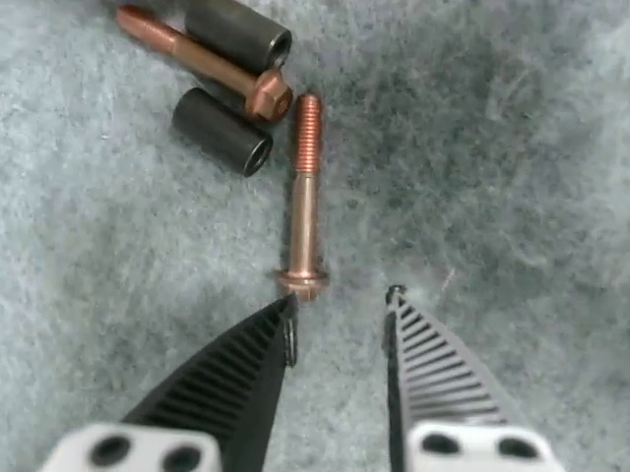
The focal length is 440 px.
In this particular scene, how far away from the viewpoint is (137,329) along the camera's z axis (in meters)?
0.198

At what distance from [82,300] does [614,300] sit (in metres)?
0.211

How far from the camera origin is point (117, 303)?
0.198 meters

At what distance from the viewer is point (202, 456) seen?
0.072 metres

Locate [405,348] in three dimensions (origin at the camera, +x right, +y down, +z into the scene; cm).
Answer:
(2.1, 2.6, 10.3)

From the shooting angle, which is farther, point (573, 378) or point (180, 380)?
point (573, 378)

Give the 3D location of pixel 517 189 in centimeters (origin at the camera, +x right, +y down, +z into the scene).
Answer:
(6.6, -1.5, 14.6)

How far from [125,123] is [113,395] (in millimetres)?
125

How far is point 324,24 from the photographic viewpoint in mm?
155

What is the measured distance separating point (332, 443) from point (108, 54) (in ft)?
0.599

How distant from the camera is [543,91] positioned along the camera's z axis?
5.47 inches

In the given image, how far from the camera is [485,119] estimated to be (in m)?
0.145

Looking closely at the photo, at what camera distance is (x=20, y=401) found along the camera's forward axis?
8.79 inches

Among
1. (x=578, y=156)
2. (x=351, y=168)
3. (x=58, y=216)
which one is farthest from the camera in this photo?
(x=58, y=216)

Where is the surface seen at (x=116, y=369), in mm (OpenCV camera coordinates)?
(-91, 61, 205)

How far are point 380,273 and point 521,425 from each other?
0.090 metres

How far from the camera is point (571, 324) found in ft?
0.493

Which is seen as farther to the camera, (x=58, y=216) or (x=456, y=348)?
(x=58, y=216)

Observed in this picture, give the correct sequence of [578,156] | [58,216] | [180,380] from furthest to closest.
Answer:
[58,216] → [578,156] → [180,380]

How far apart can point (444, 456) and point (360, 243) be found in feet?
0.330

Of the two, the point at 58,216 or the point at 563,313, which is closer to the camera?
the point at 563,313

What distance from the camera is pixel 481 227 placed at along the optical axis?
0.152 meters

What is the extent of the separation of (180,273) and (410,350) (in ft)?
0.383
